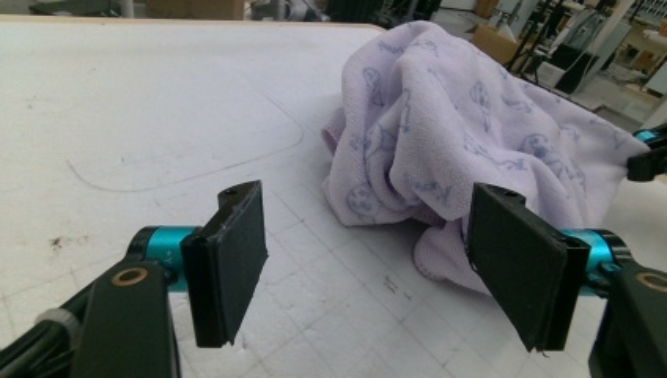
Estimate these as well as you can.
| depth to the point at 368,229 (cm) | 19.4 |
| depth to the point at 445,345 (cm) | 15.0 |
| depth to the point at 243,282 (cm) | 8.0 |
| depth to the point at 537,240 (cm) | 7.2 |
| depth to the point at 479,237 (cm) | 9.5 |
